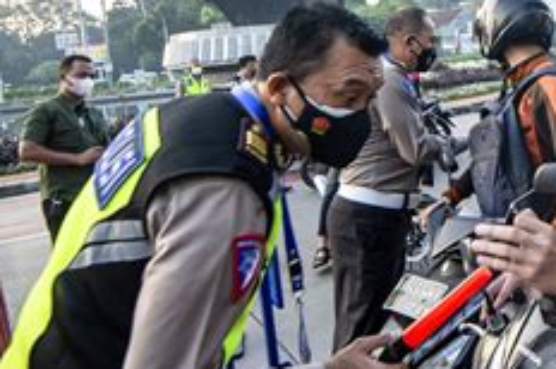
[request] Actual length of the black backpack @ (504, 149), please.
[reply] Looks like 1.4 feet.
